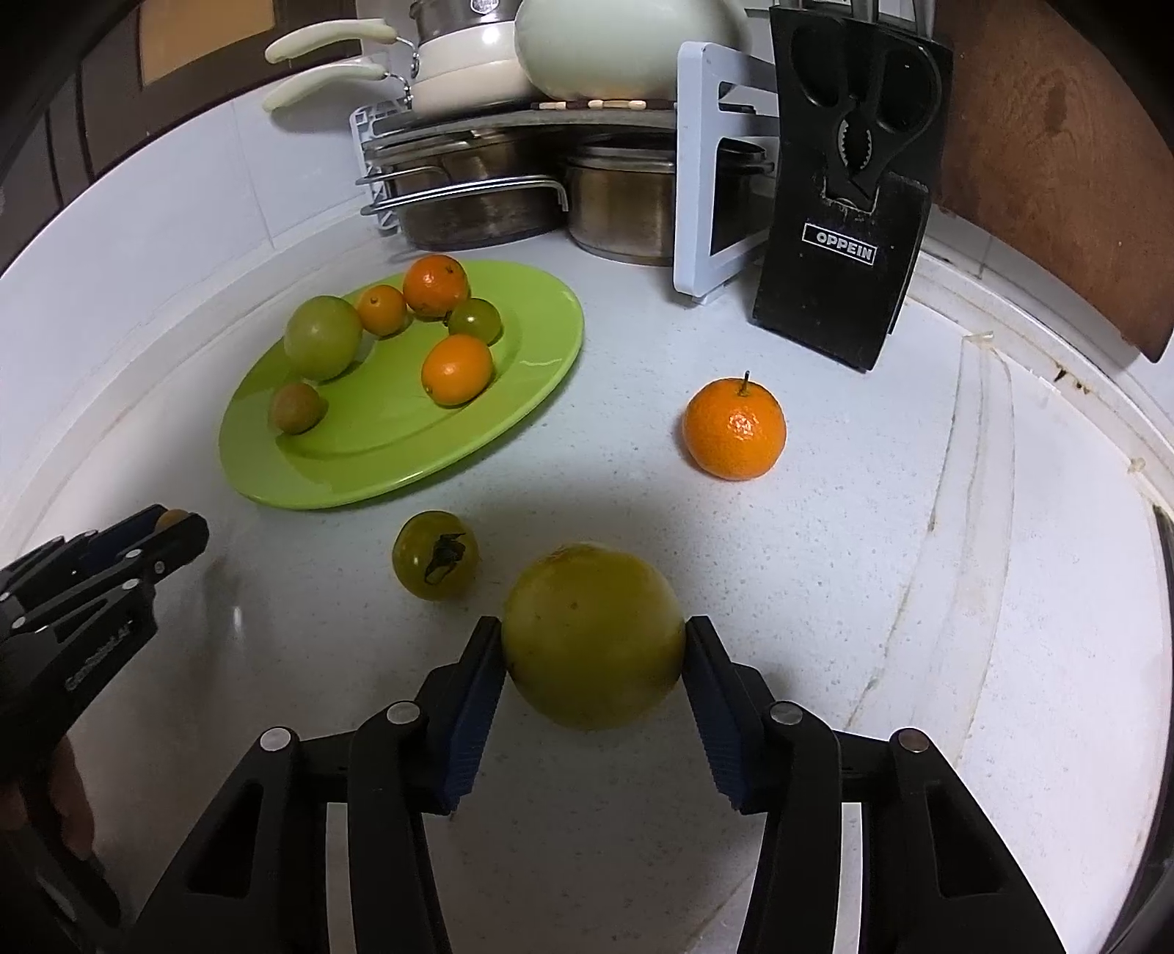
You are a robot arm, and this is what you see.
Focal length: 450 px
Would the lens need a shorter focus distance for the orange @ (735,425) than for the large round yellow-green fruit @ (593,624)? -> no
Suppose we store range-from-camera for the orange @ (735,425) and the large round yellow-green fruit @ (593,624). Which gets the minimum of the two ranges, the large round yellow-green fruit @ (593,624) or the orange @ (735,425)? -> the large round yellow-green fruit
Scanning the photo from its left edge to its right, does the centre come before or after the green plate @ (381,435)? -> after
